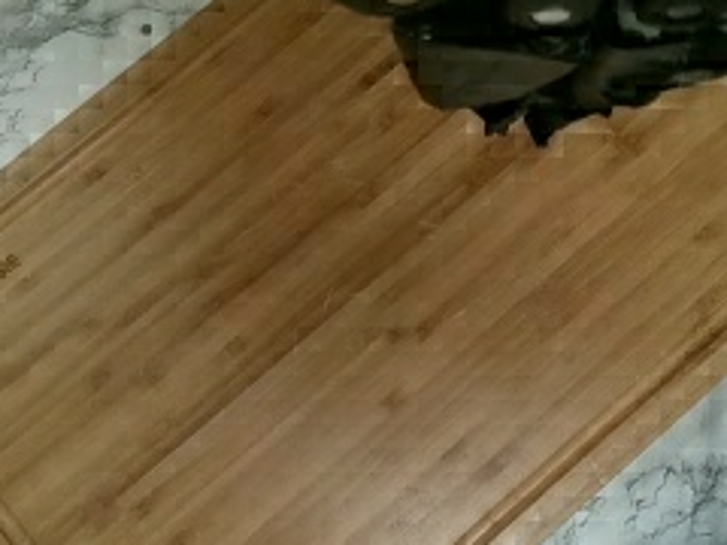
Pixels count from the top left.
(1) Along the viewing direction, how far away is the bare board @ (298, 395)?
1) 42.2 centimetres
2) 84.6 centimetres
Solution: 1
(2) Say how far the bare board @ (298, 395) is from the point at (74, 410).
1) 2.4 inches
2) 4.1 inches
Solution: 2
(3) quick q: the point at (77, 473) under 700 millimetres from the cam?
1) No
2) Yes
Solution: 2
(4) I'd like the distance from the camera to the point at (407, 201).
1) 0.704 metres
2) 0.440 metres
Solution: 2
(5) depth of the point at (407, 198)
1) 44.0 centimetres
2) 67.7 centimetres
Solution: 1
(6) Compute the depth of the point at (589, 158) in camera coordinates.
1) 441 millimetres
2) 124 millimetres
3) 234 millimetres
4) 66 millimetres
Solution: 1
